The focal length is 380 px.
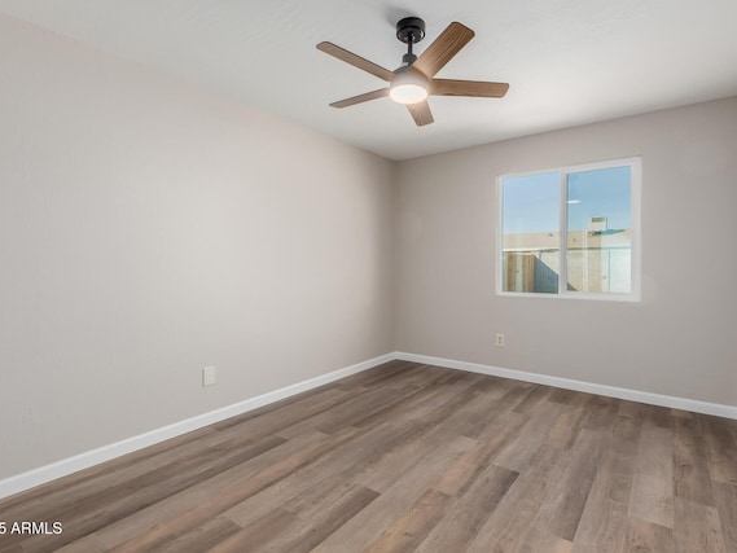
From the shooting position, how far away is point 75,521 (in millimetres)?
1775

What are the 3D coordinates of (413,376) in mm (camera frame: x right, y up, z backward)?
(475, -1032, -3940)

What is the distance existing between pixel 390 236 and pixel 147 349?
2.83m

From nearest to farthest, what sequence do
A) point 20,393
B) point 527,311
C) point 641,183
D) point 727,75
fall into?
point 20,393
point 727,75
point 641,183
point 527,311

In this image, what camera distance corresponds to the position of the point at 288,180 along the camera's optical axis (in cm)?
336

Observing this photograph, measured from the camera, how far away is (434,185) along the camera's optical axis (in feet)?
14.1

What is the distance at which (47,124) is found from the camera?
211 cm

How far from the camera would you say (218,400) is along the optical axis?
114 inches

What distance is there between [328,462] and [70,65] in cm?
266

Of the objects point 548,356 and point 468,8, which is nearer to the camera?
point 468,8

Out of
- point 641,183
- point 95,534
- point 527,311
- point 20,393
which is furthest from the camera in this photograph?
point 527,311

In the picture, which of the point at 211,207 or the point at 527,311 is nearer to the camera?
the point at 211,207

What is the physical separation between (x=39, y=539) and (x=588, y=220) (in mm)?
4133

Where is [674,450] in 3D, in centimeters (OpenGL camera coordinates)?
(190, -108, -229)

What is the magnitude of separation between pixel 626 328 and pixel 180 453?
349cm

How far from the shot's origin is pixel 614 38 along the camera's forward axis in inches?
80.4

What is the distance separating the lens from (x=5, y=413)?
1.99 m

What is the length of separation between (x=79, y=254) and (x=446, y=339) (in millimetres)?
3328

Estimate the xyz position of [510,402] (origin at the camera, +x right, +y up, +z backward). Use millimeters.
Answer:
(1194, -1049, -3146)

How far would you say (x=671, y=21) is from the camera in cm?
188

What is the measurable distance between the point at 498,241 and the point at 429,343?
4.58 ft

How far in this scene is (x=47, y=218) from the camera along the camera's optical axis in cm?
212

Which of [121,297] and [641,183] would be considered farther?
[641,183]
